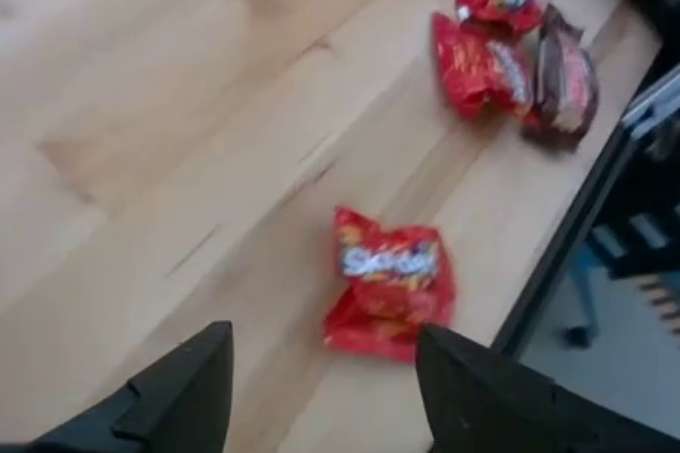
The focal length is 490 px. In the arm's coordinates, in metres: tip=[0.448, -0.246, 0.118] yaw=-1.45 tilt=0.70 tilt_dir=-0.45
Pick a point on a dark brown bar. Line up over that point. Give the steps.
Dark brown bar: pixel (562, 74)
Where the gripper would land: (195, 356)
Error right in the picture ≈ 0.220 m
Error up in the picture ≈ 0.177 m
Picture right, in the arm's axes = (cos(yaw), sin(yaw)) = (cos(-1.45), sin(-1.45)) = (0.121, -0.993)
Picture up, in the arm's axes = (-sin(yaw), cos(yaw)) = (0.993, 0.121)
Move = error right * picture right + error up * picture up = 0.220 * (0.121, -0.993) + 0.177 * (0.993, 0.121) = (0.202, -0.197) m
Goal = tip + move = (0.448, -0.246) + (0.202, -0.197) = (0.650, -0.443) m
Length of the move = sqrt(0.202^2 + (-0.197)^2) = 0.282 m
Lined up to begin with (within 0.02 m)? 0.282 >= 0.02, so no
